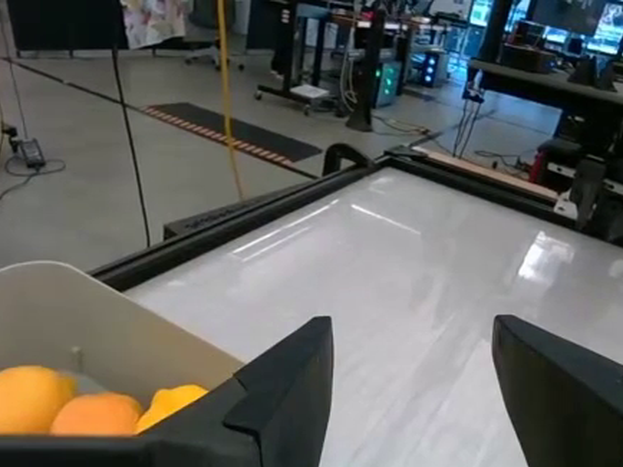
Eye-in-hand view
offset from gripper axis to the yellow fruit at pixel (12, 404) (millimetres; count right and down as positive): -189, 90
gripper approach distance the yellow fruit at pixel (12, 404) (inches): 3.8
